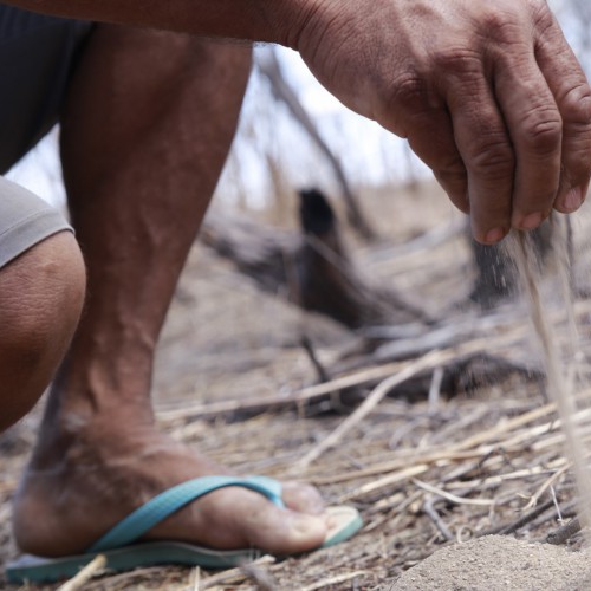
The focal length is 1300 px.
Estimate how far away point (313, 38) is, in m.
0.728
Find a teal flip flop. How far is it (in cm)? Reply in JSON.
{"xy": [173, 551], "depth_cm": 95.6}
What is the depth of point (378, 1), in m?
0.703
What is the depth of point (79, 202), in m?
1.010
